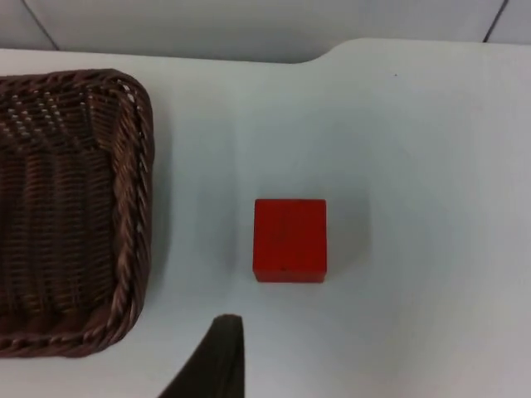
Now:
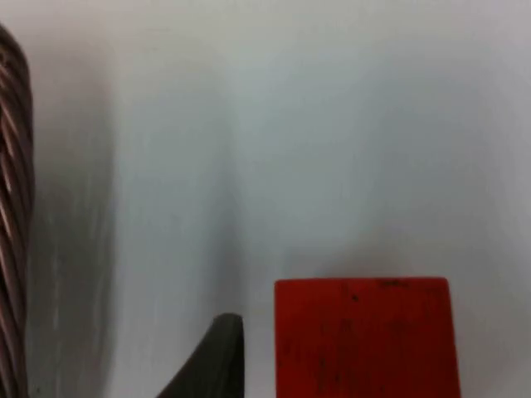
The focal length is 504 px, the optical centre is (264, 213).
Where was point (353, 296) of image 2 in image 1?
[286, 207]
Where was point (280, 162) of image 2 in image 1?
[259, 156]
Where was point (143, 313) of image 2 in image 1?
[184, 225]
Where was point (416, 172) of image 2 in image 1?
[325, 165]
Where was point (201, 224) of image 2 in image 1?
[216, 184]
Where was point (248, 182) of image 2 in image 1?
[241, 164]
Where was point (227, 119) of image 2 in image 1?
[232, 132]
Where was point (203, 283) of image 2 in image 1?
[216, 213]
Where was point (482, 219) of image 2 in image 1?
[353, 189]
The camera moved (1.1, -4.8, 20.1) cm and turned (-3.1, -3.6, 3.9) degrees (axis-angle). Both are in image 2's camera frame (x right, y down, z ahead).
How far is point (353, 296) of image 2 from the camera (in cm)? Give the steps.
In image 1: (286, 207)
Lens distortion: small
Corrected for the turn = (286, 207) rotated by (3.1, 3.6, -3.9) degrees = (317, 177)
Parallax in y = 177 − 296 = -119 px
Pixels from centre = 177 − 213 = -36 px
Depth = (focal length × move down − pixels from centre × move ahead) / parallax = (504 × (-4.8) − (-36) × 20.1) / (-119) = (-2419.2 − (-723.6)) / (-119) = -1695.6 / (-119) = 14.2 cm
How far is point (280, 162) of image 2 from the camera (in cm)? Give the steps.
In image 1: (259, 156)
Lens distortion: small
Corrected for the turn = (259, 156) rotated by (3.1, 3.6, -3.9) degrees = (286, 128)
Parallax in y = 128 − 162 = -34 px
Pixels from centre = 128 − 213 = -85 px
Depth = (focal length × move down − pixels from centre × move ahead) / parallax = (504 × (-4.8) − (-85) × 20.1) / (-34) = (-2419.2 − (-1708.5)) / (-34) = -710.7 / (-34) = 20.9 cm
